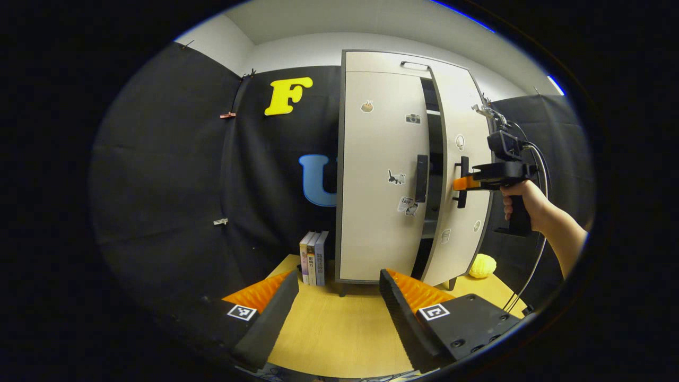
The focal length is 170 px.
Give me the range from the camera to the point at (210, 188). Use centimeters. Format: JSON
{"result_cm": 76.2}
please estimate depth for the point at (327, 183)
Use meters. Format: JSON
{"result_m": 0.901}
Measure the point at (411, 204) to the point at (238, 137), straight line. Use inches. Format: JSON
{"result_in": 39.6}
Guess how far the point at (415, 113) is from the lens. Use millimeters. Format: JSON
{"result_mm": 426}
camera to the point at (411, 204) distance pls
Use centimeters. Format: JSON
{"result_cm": 46.8}
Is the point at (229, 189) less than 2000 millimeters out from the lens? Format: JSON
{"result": true}
